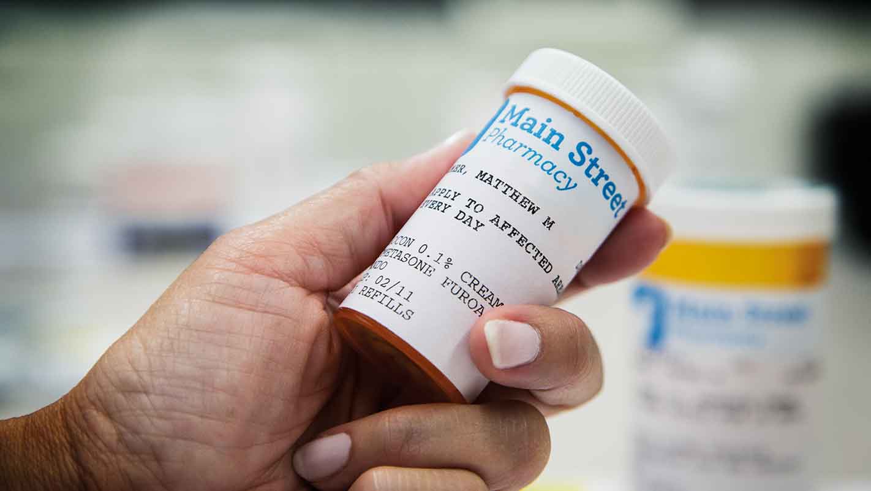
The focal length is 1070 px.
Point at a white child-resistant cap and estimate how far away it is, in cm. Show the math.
Position in the image: (749, 210)
Opposite edges: (650, 206), (836, 214)
Size in the image = √((836 - 650)² + (214 - 206)²) = 186 px
Real size ≈ 4.2 cm
Depth = focal length × real size / size in the image = 1070 × 4.2 / 186 = 24.2 cm
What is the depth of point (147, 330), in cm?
20.5
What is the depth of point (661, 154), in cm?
19.8
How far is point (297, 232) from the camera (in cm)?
21.5
